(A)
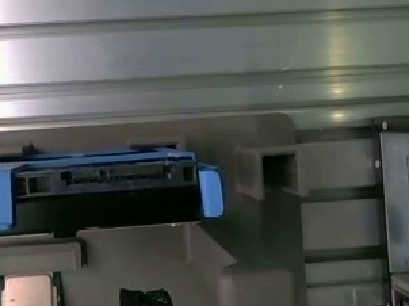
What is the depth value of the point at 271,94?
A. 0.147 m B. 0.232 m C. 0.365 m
C.
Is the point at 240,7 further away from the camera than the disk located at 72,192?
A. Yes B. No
A.
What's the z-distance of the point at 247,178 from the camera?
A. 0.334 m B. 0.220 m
A.
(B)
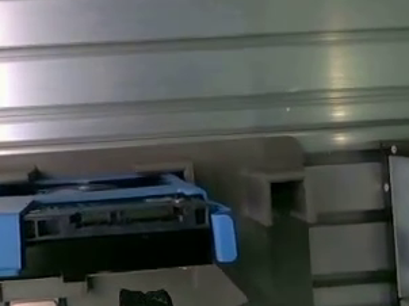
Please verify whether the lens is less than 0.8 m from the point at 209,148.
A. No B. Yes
B.
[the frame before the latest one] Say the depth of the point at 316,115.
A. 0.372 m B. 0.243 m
A.
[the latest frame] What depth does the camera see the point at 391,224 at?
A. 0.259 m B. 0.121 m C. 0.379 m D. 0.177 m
C.
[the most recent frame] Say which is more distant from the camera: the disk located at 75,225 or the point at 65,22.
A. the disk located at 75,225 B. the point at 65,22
B.
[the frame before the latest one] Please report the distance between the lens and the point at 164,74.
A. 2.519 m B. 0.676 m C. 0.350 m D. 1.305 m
C.
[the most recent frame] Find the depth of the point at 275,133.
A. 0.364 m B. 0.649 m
A.
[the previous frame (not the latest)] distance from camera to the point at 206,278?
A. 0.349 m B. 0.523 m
A.
